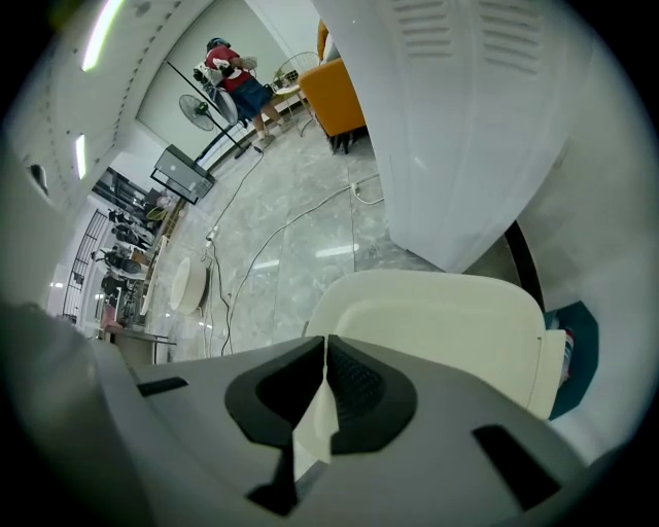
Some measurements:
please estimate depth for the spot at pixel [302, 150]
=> Around 1.164 m.
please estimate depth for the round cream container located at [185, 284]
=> Around 0.799 m.
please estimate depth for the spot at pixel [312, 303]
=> Around 0.638 m.
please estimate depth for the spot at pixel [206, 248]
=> Around 1.285 m.
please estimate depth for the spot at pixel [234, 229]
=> Around 1.154 m.
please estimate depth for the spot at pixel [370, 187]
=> Around 0.724 m.
